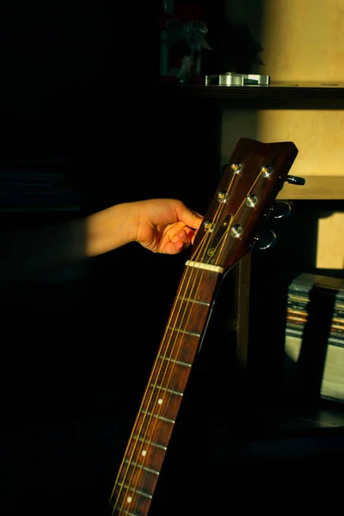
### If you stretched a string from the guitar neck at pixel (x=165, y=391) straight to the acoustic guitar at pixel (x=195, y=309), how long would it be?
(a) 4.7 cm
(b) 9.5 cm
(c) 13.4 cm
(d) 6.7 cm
(b)

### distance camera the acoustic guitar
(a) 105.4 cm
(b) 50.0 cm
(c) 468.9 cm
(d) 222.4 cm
(a)

